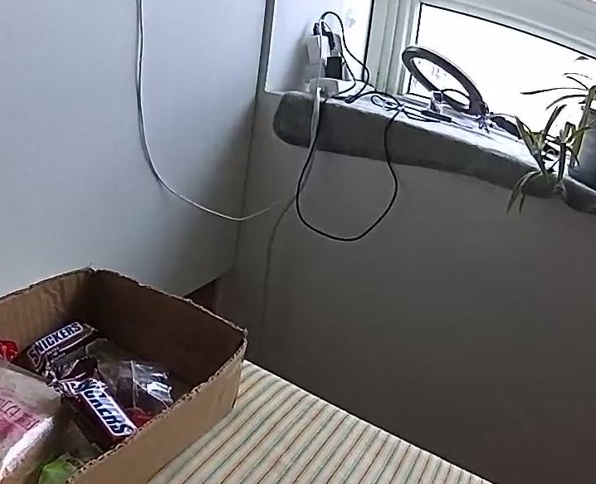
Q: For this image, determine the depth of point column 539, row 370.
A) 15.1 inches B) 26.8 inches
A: B
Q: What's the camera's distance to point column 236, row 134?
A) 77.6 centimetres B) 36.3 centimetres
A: A
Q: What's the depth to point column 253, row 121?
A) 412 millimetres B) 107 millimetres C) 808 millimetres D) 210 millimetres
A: C
